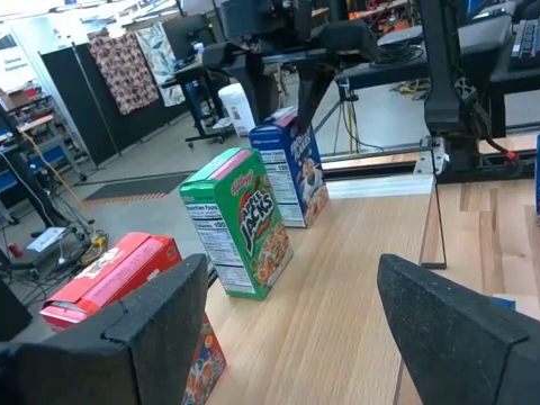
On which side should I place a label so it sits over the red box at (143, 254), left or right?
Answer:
left
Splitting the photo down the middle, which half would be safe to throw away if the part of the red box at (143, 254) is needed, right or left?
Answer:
right
